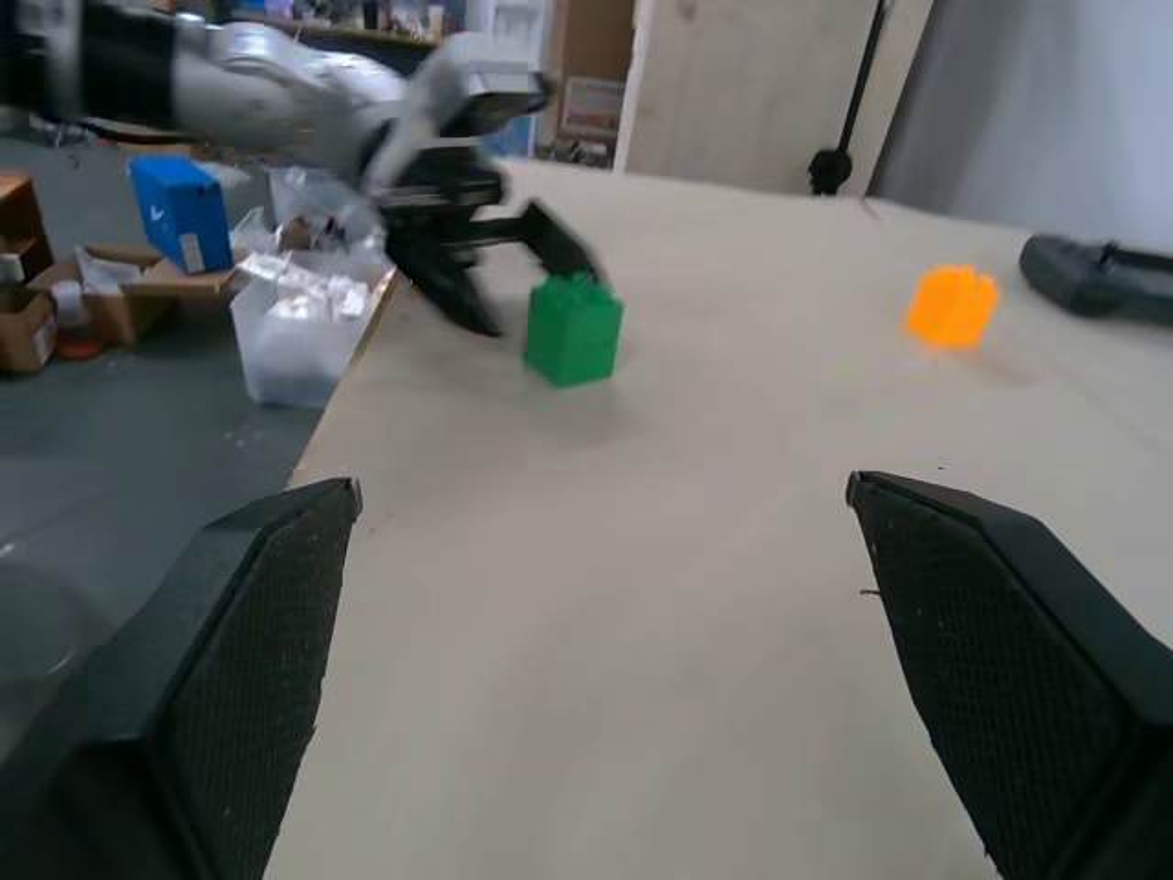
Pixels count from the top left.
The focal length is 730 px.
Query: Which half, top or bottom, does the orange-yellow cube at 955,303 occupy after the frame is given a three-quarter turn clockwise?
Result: top
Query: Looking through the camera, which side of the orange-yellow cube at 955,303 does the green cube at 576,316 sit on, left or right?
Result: left
